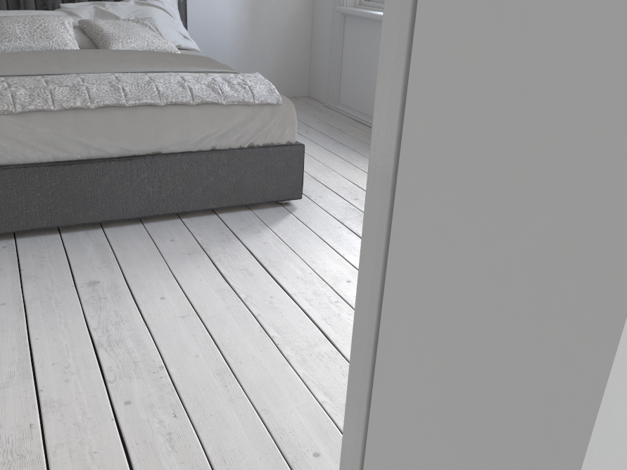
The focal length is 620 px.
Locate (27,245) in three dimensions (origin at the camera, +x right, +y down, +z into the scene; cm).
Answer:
(-117, 4, 255)

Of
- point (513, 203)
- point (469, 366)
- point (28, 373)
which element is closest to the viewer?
point (513, 203)

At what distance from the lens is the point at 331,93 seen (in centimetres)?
529

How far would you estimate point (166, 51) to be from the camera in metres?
3.94

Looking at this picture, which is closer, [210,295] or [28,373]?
[28,373]

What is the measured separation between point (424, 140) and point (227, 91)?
245cm

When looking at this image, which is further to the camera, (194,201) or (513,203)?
(194,201)

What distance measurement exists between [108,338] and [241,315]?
1.42 ft

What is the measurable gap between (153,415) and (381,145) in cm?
133

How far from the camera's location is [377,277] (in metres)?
0.58

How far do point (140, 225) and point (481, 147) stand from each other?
254cm

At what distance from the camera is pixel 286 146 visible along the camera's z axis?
297 cm

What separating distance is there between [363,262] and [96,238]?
2268 mm

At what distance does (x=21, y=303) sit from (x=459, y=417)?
199cm

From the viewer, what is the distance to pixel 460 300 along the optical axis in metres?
0.46

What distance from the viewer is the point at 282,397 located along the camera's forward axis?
1.75 metres

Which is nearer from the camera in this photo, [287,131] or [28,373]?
[28,373]

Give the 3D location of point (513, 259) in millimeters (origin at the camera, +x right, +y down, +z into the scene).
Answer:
(130, 16, 404)

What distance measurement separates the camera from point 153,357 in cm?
188

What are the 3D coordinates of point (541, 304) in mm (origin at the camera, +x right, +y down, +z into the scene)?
(142, 43, 388)

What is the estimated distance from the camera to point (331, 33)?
203 inches

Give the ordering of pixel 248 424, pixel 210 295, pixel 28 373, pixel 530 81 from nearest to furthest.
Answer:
pixel 530 81 → pixel 248 424 → pixel 28 373 → pixel 210 295

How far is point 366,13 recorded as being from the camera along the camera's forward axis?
178 inches
